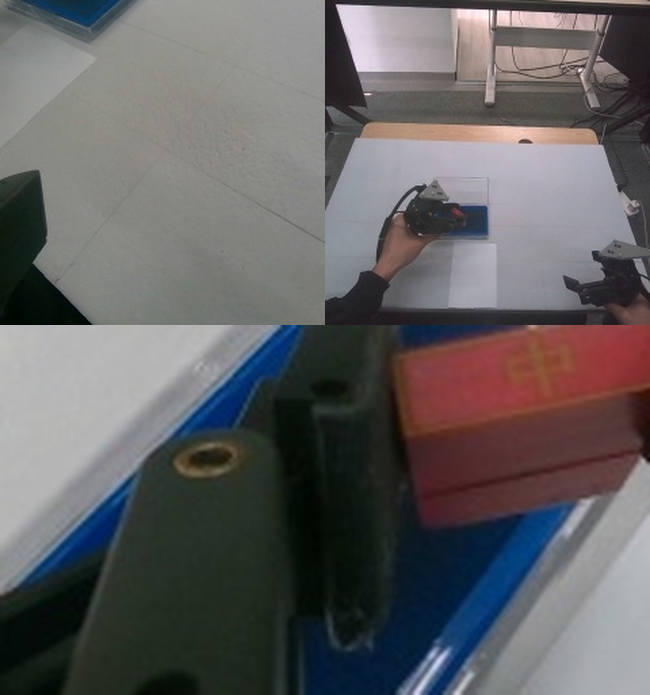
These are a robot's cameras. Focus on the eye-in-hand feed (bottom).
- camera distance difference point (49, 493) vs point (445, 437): 10.7cm
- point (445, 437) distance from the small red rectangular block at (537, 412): 1.2cm
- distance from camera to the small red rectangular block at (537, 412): 9.5cm
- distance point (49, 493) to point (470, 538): 10.0cm
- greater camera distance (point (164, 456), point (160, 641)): Point (164, 456)
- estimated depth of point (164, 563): 6.8cm
